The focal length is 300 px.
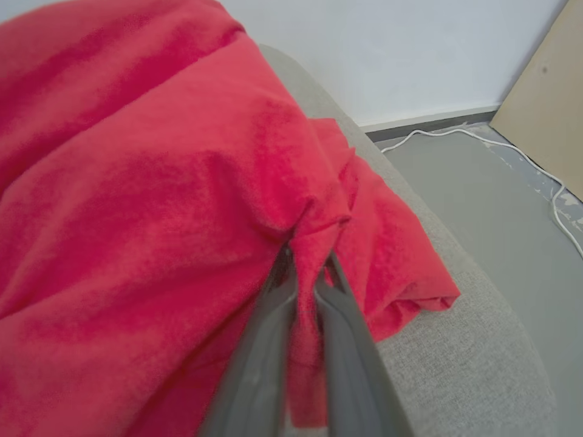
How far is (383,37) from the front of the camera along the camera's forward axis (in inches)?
21.44

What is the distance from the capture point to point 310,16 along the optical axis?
19.37 inches

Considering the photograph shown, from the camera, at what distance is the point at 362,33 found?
0.53 meters

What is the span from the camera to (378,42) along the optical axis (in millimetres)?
549

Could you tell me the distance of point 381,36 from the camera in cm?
54.2

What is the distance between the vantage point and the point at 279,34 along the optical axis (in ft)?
1.63

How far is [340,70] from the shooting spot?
0.57 metres

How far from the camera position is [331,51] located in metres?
0.54

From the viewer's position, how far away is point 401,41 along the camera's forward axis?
22.02 inches
